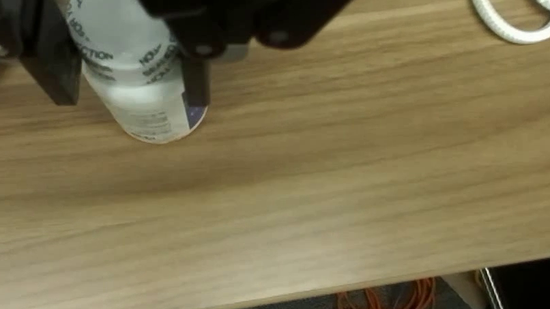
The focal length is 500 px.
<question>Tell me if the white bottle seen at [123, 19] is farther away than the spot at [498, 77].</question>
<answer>no</answer>
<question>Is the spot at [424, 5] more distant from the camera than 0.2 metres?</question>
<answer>yes</answer>
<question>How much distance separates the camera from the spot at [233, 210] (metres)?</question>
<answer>Maybe 0.228 metres.</answer>
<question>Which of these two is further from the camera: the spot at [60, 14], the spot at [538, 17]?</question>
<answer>Probably the spot at [538, 17].</answer>
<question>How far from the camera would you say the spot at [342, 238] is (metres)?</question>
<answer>0.231 metres, roughly.</answer>
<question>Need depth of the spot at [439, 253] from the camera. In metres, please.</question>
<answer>Close to 0.235 metres.</answer>
